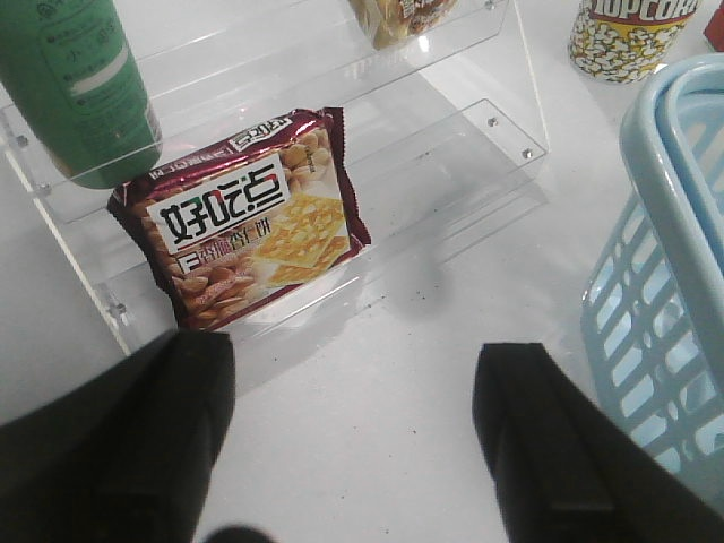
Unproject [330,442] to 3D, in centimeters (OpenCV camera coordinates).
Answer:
(-2.1, 12.6, 35.8)

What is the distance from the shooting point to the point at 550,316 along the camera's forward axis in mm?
411

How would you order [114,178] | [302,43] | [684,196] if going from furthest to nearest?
1. [302,43]
2. [114,178]
3. [684,196]

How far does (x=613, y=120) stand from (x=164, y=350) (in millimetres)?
522

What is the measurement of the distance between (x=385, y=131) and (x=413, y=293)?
172 mm

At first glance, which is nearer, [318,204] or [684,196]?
[684,196]

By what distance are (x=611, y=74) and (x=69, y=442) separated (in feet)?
1.909

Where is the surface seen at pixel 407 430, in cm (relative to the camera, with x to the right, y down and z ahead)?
(2.9, 12.0, 36.3)

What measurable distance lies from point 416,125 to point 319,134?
20.2cm

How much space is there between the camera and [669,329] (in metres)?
0.277

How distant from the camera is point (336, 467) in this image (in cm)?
35.0

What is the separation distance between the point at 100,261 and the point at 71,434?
38.9cm

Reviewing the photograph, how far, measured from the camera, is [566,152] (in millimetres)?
504

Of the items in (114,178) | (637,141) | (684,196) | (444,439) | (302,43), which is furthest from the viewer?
(302,43)

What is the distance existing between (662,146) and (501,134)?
0.272 m

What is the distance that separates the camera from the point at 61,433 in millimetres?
75

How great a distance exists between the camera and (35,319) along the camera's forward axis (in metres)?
0.402

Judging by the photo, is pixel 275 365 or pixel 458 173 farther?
pixel 458 173

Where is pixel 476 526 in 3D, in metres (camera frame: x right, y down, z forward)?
(0.068, 0.166, 0.332)

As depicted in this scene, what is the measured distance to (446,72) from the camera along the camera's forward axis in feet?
1.843

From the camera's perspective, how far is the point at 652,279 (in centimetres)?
29.0

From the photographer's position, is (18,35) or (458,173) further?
(458,173)

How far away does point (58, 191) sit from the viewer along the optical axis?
0.314m
